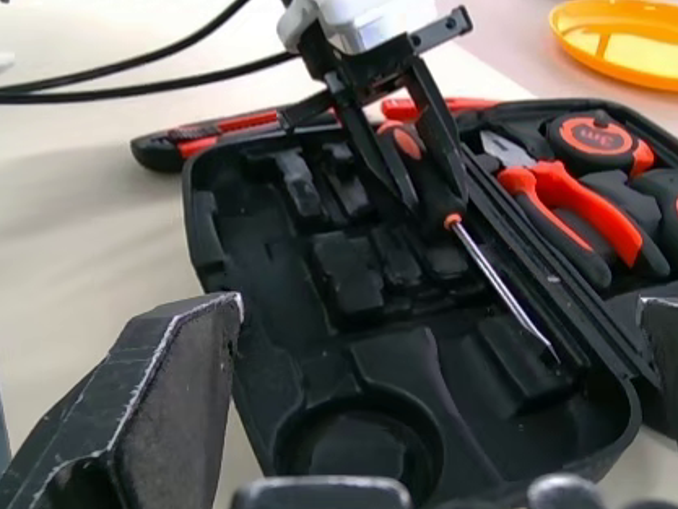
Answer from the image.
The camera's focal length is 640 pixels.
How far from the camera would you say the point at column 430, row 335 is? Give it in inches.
Roughly 10.0 inches from the viewpoint.

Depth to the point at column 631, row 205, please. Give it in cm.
32.9 centimetres, roughly.

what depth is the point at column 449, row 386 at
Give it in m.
About 0.246 metres.

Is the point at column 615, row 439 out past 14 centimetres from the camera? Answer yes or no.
Yes

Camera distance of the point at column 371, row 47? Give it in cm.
29.5 centimetres, roughly.

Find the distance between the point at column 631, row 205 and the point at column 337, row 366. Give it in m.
0.187 metres

